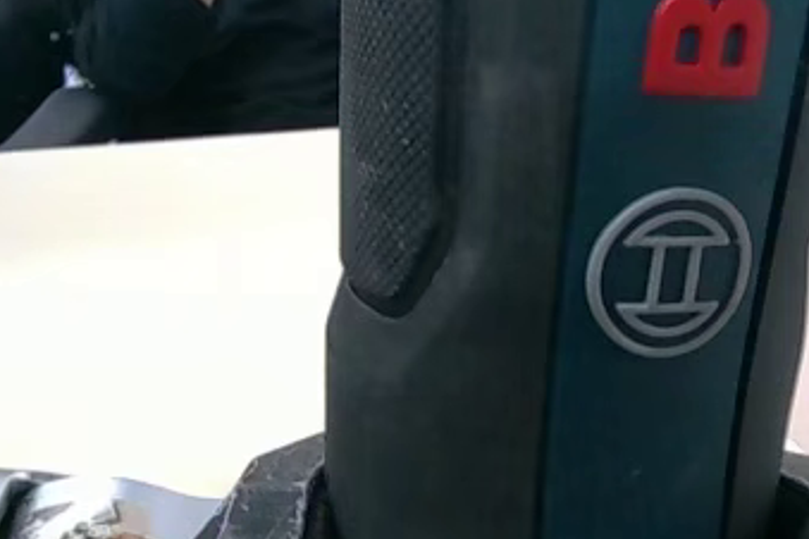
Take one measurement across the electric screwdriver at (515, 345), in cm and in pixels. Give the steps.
Physical size: about 3.4 cm
Edges: (330, 338), (798, 356)
Apparent size = sqrt((798 - 330)^2 + (356 - 338)^2) = 468 px
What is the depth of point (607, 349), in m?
0.06
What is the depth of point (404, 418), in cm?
6.6
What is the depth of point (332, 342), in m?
0.07
